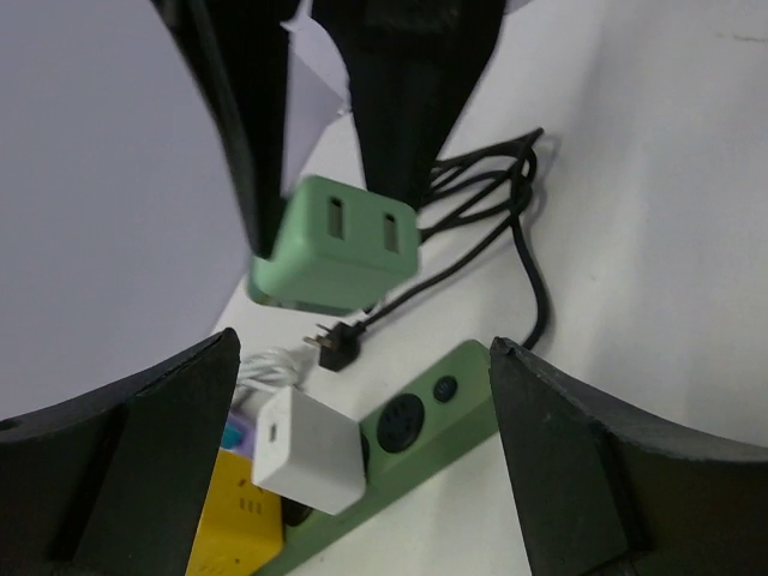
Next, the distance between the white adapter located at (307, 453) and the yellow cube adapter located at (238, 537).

about 77 millimetres

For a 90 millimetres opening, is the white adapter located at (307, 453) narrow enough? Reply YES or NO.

YES

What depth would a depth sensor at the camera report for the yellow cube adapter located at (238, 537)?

about 273 millimetres

